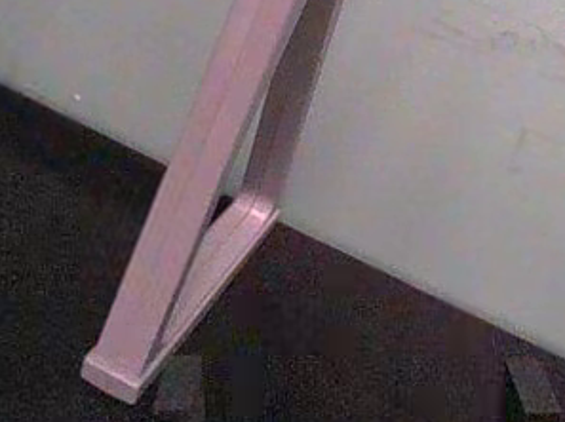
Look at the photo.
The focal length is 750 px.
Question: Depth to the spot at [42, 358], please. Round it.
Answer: I'd say 12 inches.

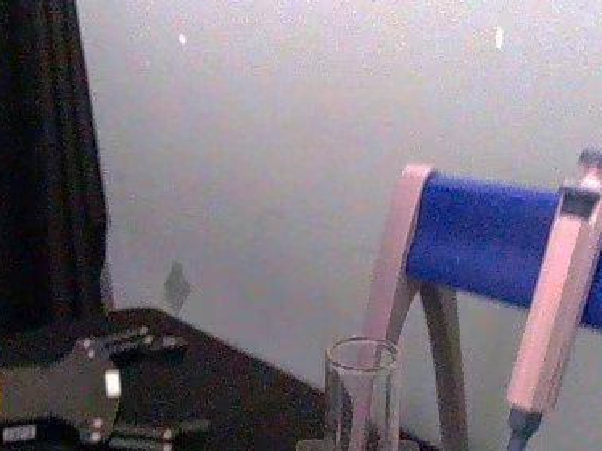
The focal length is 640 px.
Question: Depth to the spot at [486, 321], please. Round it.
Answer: I'd say 20 inches.

